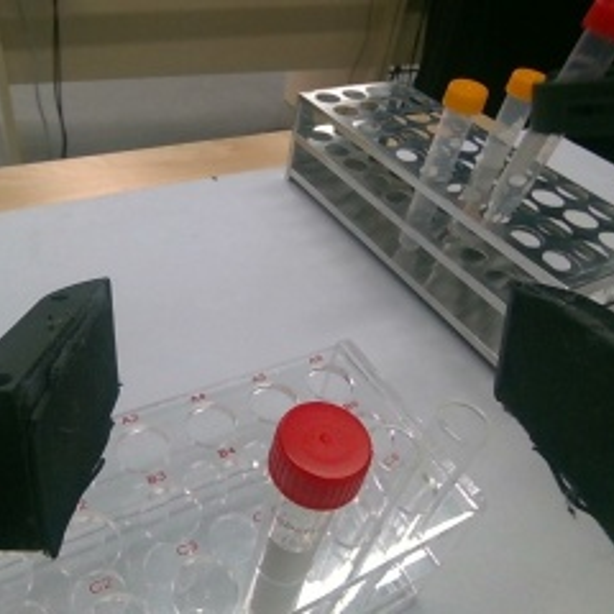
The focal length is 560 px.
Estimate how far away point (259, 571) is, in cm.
14.9
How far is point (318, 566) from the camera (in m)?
0.154
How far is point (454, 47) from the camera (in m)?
1.398
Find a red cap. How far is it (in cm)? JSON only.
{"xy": [321, 451], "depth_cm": 11.3}
